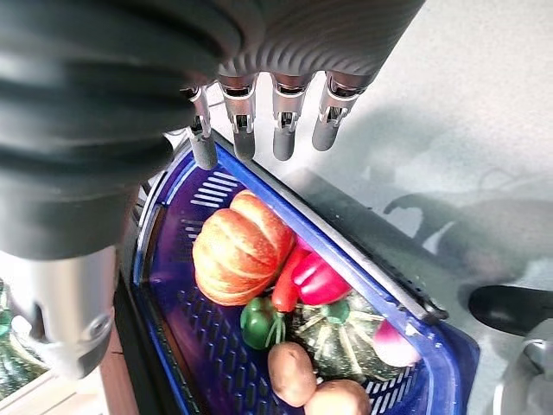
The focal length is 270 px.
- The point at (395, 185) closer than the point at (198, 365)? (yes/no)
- No
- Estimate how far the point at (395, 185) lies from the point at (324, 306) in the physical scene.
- Roughly 34.5 cm
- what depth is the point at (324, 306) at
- Roughly 45.4 cm
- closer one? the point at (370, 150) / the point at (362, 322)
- The point at (362, 322)
